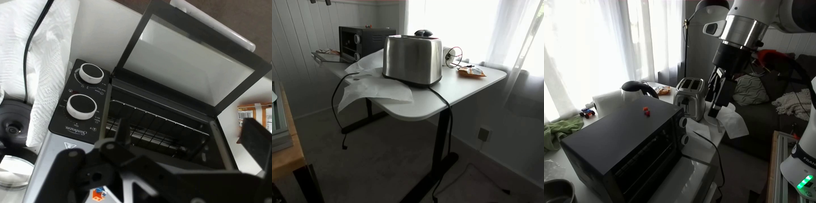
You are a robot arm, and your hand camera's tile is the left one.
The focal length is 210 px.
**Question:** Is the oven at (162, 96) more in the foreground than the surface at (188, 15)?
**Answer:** No.

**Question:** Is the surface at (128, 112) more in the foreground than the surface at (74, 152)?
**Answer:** No.

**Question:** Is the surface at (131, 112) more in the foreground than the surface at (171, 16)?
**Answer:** No.

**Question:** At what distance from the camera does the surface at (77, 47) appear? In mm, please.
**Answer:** 431

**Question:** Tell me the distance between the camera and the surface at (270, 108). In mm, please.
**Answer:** 490

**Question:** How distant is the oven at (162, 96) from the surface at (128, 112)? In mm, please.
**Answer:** 84

